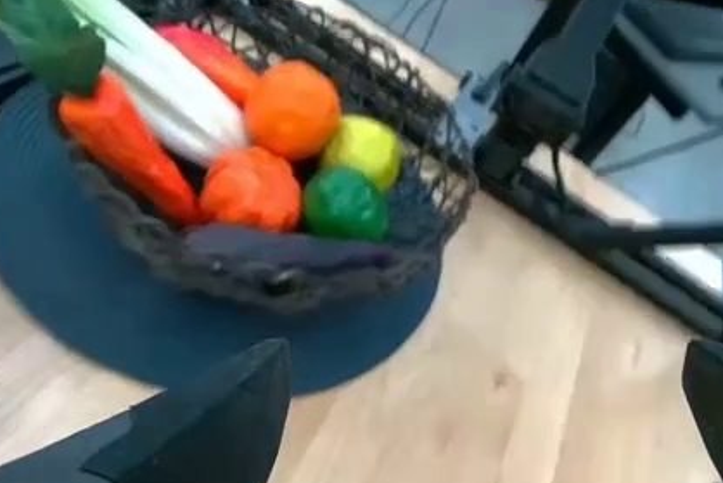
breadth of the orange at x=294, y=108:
0.069 m.
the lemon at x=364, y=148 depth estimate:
0.472 m.
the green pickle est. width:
0.066 m.
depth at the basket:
0.617 m.
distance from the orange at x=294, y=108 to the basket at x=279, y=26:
0.248 m.
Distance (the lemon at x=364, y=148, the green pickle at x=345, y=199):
0.065 m.
